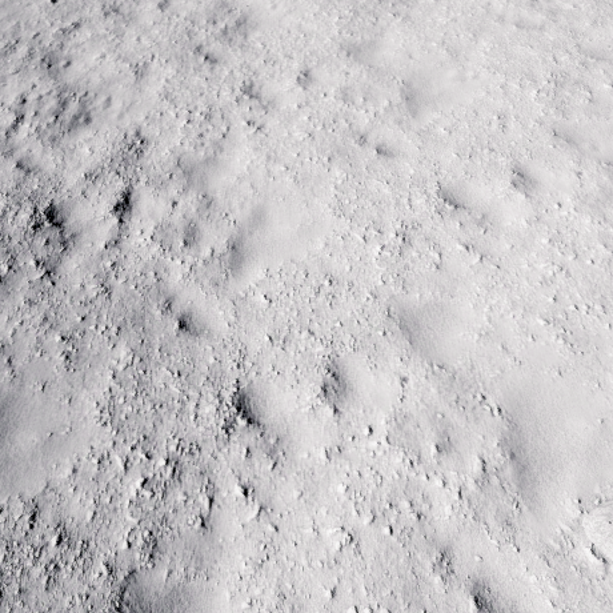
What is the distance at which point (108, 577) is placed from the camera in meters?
4.05

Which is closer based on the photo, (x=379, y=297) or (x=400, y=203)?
(x=379, y=297)

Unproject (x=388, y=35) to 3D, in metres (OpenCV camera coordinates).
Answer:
(1.60, -5.37, 8.28)

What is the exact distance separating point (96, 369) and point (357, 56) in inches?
285

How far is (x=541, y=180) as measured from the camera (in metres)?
6.44

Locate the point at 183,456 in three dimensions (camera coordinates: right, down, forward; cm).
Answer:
(-137, 163, 468)

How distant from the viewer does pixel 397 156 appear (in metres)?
6.80

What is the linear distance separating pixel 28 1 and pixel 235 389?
995 cm

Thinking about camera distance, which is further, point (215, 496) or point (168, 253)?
point (168, 253)

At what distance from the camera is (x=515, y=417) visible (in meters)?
4.92

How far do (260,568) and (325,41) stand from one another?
347 inches

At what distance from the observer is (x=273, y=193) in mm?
6516

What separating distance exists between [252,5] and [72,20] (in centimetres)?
391

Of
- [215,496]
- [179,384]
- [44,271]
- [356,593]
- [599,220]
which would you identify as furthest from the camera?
[599,220]

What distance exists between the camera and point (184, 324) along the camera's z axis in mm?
5470

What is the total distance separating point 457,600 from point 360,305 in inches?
122

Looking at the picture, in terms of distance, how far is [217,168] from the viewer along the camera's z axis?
22.2 ft

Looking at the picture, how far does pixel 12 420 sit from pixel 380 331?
440 cm

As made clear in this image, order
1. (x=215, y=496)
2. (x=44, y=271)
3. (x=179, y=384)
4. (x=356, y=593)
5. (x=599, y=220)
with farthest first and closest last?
(x=599, y=220) → (x=44, y=271) → (x=179, y=384) → (x=215, y=496) → (x=356, y=593)

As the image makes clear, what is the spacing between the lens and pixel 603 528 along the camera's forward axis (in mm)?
4344

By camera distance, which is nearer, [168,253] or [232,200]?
[168,253]

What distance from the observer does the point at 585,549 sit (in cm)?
436

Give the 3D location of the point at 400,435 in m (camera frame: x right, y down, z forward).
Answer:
(1.00, 1.38, 4.86)
